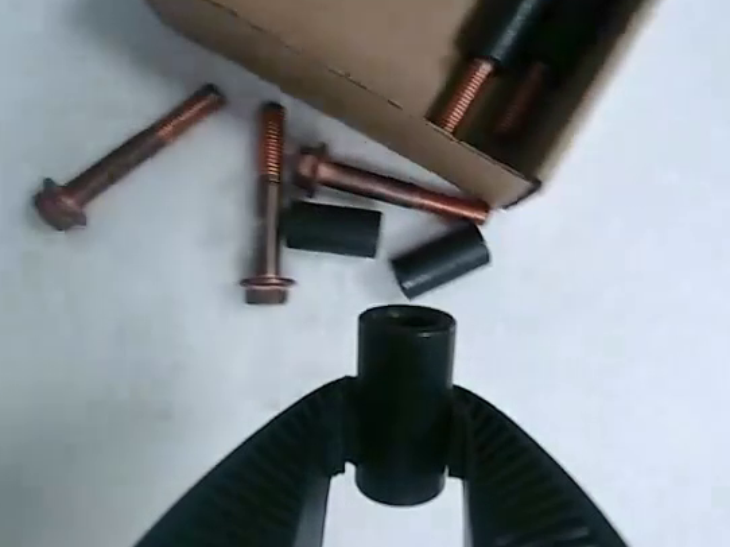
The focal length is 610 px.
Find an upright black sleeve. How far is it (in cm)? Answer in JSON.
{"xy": [403, 380], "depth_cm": 12.1}
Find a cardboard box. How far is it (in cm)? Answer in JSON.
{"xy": [368, 51], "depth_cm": 22.9}
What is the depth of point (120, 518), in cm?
22.9
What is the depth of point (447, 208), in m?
0.223
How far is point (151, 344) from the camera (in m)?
0.229
